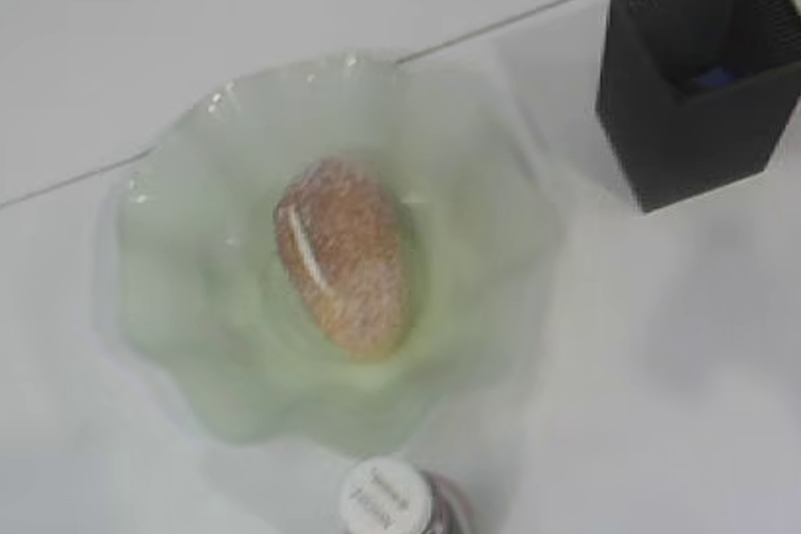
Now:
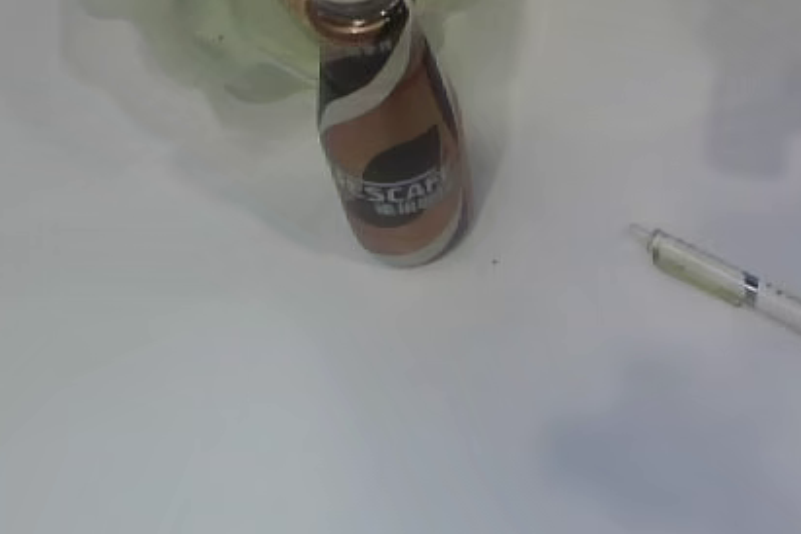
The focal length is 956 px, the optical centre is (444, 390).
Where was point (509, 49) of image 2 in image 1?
[532, 370]
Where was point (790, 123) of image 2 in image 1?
[791, 496]
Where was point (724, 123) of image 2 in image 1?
[728, 486]
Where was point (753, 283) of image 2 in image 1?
out of view
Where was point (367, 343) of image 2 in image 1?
out of view
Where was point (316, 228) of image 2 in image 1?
out of view
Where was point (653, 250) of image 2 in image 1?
out of view
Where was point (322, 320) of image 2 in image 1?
out of view
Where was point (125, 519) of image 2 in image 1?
out of view
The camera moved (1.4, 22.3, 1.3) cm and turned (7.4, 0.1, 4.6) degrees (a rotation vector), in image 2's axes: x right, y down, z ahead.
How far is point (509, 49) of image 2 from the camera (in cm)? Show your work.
Same point in image 1: (532, 370)
Lens distortion: small
Corrected for the turn = (532, 370) rotated by (-7.4, -0.1, -4.6) degrees = (534, 487)
Shift in y = 487 − 49 = 438 px
Pixels from centre = 487 − 390 = 97 px
Depth = (focal length × move down − pixels from centre × move ahead) / shift = (956 × 22.3 − 97 × 1.3) / 438 = (21318.8 − 126.1) / 438 = 21192.7 / 438 = 48.4 cm
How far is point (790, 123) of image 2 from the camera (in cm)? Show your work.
Same point in image 1: (791, 496)
Lens distortion: small
Corrected for the turn = (791, 496) rotated by (-7.4, -0.1, -4.6) degrees = (809, 594)
Shift in y = 594 − 123 = 471 px
Pixels from centre = 594 − 390 = 204 px
Depth = (focal length × move down − pixels from centre × move ahead) / shift = (956 × 22.3 − 204 × 1.3) / 471 = (21318.8 − 265.2) / 471 = 21053.6 / 471 = 44.7 cm
